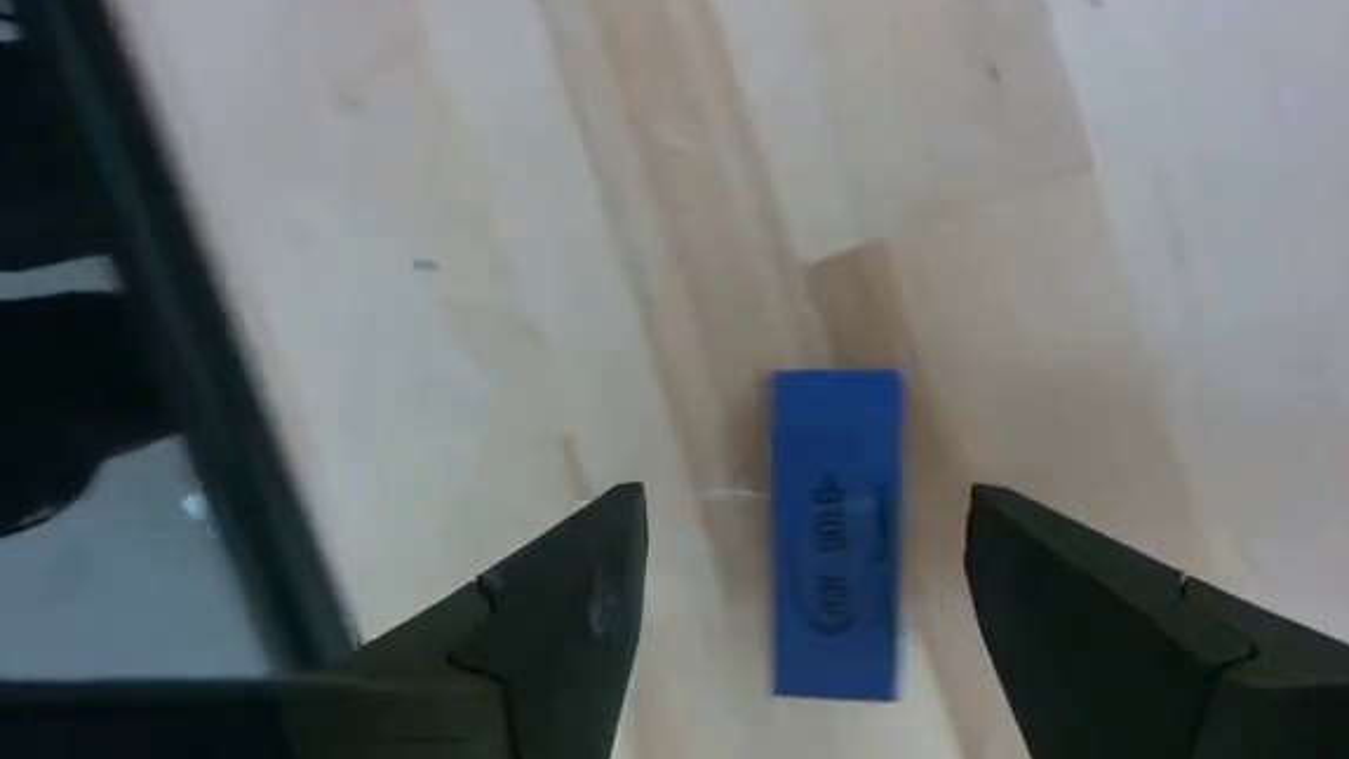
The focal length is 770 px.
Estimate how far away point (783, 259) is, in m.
0.11
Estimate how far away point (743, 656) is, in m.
0.12
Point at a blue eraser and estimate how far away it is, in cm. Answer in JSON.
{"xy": [840, 565], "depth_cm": 10.5}
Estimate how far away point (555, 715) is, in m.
0.07
